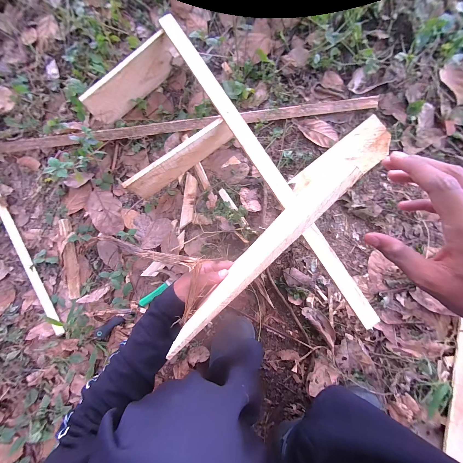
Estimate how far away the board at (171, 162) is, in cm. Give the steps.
Endpoints: (132, 192), (228, 127)
True span: about 30.1 cm
Span in the image = sqrt((228 - 132)^2 + (192 - 127)^2) = 116 px
Focal length: about 210 px
Distance from the camera = focal length * true span / span in the image = 210 * 30.1 / 116 = 54.5 cm
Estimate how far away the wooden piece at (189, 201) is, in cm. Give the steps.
Endpoints: (189, 173), (181, 229)
True span: about 16.2 cm
Span in the image = sqrt((189 - 181)^2 + (229 - 173)^2) = 57 px
Distance from the camera = focal length * true span / span in the image = 210 * 16.2 / 57 = 59.7 cm
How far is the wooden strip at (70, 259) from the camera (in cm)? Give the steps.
Endpoints: (64, 218), (75, 299)
True span: about 23.5 cm
Span in the image = sqrt((75 - 64)^2 + (299 - 218)^2) = 82 px
Distance from the camera = focal length * true span / span in the image = 210 * 23.5 / 82 = 60.2 cm
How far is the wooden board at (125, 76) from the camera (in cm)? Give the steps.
Endpoints: (90, 113), (172, 45)
True span: about 30.2 cm
Span in the image = sqrt((172 - 90)^2 + (113 - 45)^2) = 107 px
Distance from the camera = focal length * true span / span in the image = 210 * 30.2 / 107 = 59.3 cm
